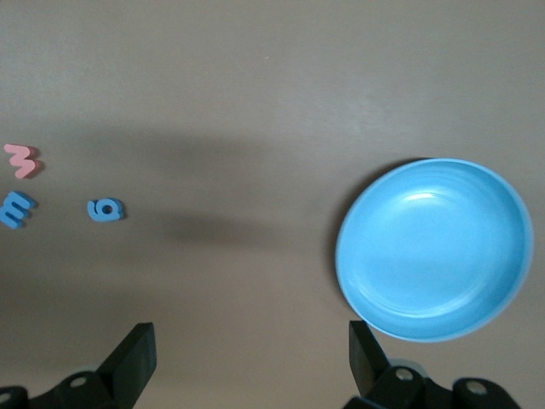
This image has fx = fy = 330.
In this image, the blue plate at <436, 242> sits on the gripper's right.
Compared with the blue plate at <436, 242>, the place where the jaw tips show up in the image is lower.
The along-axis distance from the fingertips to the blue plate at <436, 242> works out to 7.4 inches.
